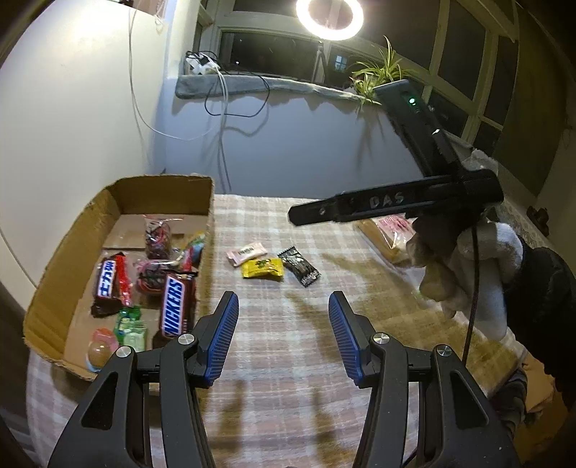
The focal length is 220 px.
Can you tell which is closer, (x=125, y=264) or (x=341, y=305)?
(x=341, y=305)

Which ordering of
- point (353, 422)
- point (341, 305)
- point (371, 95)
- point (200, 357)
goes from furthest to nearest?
point (371, 95) > point (353, 422) > point (341, 305) > point (200, 357)

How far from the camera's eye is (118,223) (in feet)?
0.860

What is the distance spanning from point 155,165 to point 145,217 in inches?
15.92

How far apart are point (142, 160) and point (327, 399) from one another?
63.7 cm

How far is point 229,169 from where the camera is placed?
72.6 centimetres

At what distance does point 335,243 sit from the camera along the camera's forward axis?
316 mm

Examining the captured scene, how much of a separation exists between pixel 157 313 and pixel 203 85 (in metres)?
0.640

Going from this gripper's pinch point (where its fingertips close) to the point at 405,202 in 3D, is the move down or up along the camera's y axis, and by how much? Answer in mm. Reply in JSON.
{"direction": "up", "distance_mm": 57}

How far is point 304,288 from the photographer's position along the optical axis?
0.248 meters

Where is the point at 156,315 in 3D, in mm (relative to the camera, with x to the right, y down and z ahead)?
(-124, 73, 182)

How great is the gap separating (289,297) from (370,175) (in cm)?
74.5

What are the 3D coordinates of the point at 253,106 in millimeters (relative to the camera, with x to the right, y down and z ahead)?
(-94, -415, 597)

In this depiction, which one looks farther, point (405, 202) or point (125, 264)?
point (125, 264)

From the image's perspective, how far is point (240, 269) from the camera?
0.834 ft

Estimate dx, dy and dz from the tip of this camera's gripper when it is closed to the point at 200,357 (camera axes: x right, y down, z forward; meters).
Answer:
(-0.031, 0.008, -0.061)

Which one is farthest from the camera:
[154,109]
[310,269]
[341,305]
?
[154,109]

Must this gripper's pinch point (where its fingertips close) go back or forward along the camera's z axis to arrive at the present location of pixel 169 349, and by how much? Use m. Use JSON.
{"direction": "back", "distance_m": 0.062}

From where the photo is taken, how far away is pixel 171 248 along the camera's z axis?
0.234 metres

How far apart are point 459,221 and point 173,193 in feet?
1.074

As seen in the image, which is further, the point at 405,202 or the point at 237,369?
the point at 237,369

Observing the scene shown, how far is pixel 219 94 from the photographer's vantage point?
1.800 ft

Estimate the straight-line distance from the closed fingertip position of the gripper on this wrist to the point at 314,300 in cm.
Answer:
11.7

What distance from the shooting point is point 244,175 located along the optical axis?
29.53 inches

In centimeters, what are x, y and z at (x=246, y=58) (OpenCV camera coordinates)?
(-23.1, -111.2, 101.4)

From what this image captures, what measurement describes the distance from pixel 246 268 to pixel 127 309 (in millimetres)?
143

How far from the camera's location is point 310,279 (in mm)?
256
